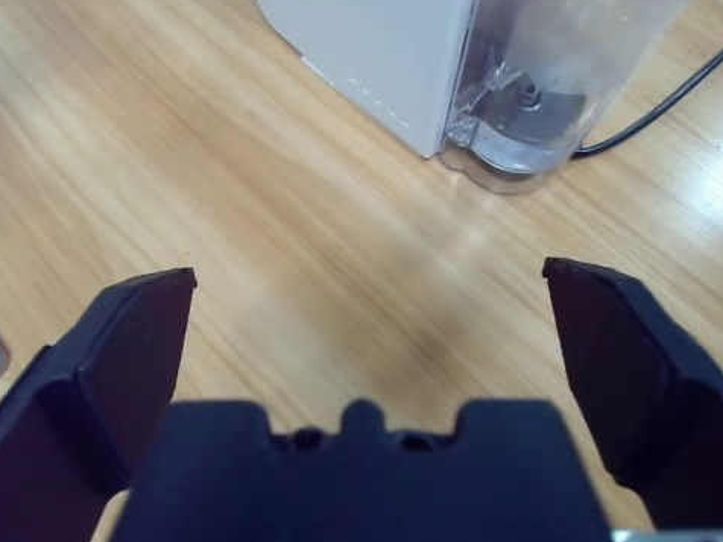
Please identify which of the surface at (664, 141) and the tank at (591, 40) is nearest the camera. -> tank at (591, 40)
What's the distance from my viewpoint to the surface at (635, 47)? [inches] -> 7.5
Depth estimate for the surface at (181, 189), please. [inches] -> 11.8
